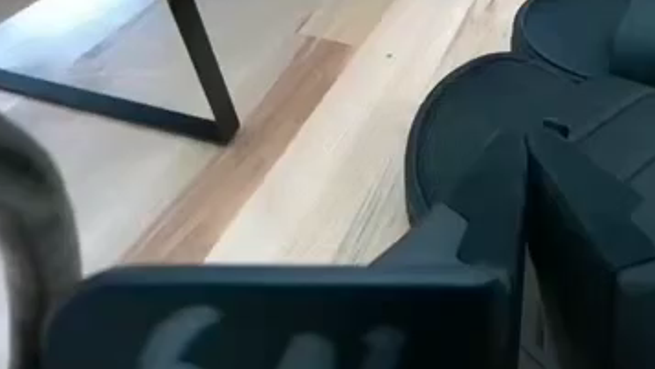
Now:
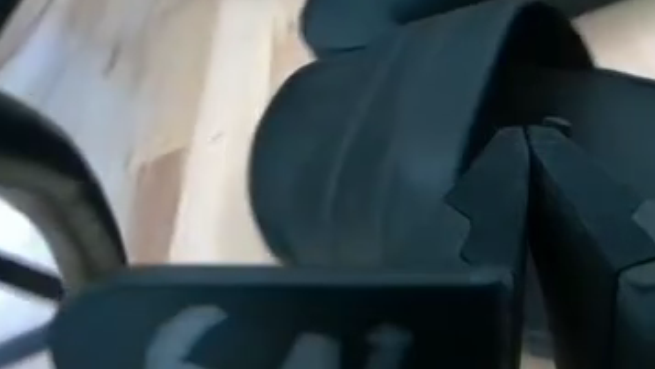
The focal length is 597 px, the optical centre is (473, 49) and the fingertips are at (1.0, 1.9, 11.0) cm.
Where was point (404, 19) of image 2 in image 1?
[618, 72]
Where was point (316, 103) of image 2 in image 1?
[508, 94]
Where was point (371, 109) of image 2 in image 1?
[583, 139]
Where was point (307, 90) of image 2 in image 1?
[502, 76]
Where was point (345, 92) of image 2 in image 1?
[546, 104]
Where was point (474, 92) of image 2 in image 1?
out of view
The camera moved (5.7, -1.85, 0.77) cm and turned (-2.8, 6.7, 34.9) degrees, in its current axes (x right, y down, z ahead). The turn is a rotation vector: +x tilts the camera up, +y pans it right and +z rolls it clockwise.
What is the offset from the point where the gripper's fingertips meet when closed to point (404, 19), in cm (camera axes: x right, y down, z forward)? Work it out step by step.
Same point in image 1: (618, 72)
Lens distortion: small
With the camera's turn undone = (618, 72) rotated by (2.8, -6.7, -34.9) degrees = (529, -21)
Shift in x = 529 - 404 = 125 px
Pixels from centre = 529 - 473 = 56 px
Depth = (focal length × move right - pixels from centre × move ahead) / shift = (597 × 5.7 - 56 × 0.77) / 125 = (3402.9 - 43.12) / 125 = 3359.78 / 125 = 26.9 cm
Right of the camera = (x - centre x) × depth / focal length = (404 - 473) × 26.9 / 597 = -3.1 cm
Down from the camera = (y - centre y) × depth / focal length = (19 - 49) × 26.9 / 597 = -1.4 cm
From the fingertips = (right, down, depth) - fingertips = (-3.1, -1.4, 26.9) - (1.0, 1.9, 11.0) = (-4.1, -3.3, 15.9) cm
Between the fingers? no
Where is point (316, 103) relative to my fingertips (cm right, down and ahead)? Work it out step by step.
Same point in image 1: (508, 94)
Lens distortion: small
With the camera's turn undone = (508, 94) rotated by (2.8, -6.7, -34.9) degrees = (453, 59)
Shift in x = 453 - 316 = 137 px
Pixels from centre = 453 - 473 = -20 px
Depth = (focal length × move right - pixels from centre × move ahead) / shift = (597 × 5.7 - (-20) × 0.77) / 137 = (3402.9 - (-15.4)) / 137 = 3418.3 / 137 = 25.0 cm
Right of the camera = (x - centre x) × depth / focal length = (316 - 473) × 25.0 / 597 = -6.6 cm
Down from the camera = (y - centre y) × depth / focal length = (103 - 49) × 25.0 / 597 = 2.3 cm
From the fingertips = (right, down, depth) - fingertips = (-6.6, 2.3, 25.0) - (1.0, 1.9, 11.0) = (-7.6, 0.4, 14.0) cm
Between the fingers? no
